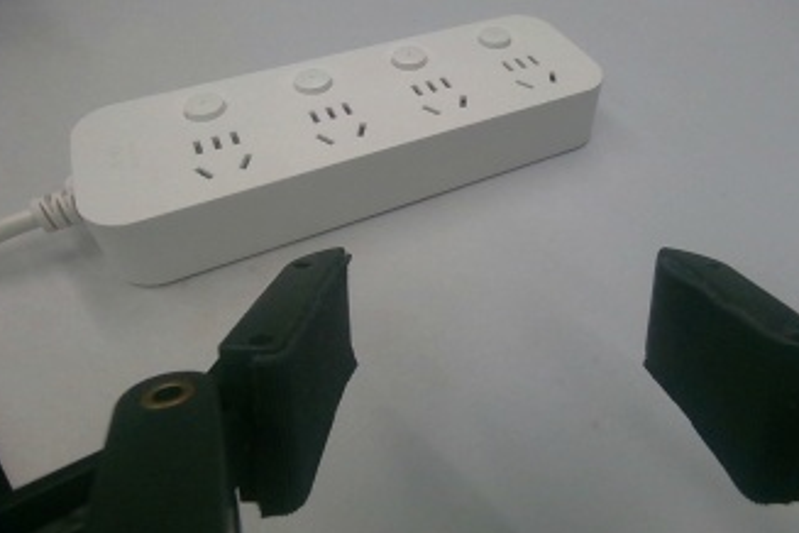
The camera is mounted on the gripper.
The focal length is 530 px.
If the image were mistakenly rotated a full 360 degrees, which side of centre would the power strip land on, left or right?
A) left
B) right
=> A) left
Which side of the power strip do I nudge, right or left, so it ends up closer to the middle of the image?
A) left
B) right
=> A) left
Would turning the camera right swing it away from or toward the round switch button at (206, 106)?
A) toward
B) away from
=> B) away from
